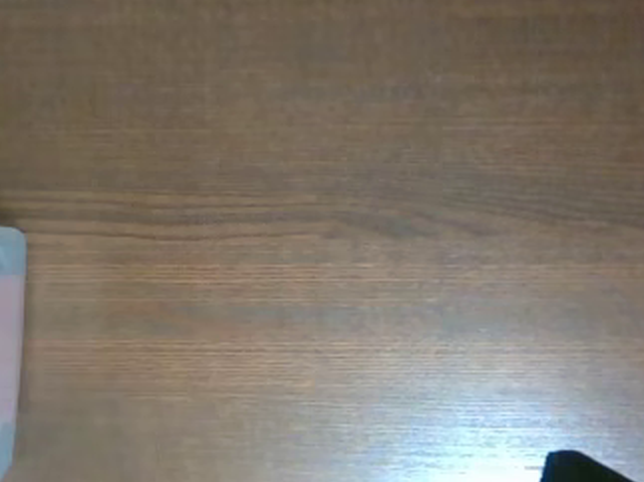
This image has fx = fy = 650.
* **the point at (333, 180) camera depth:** 41.5 centimetres
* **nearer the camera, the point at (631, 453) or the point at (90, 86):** the point at (90, 86)
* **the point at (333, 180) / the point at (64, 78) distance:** 18.2 centimetres
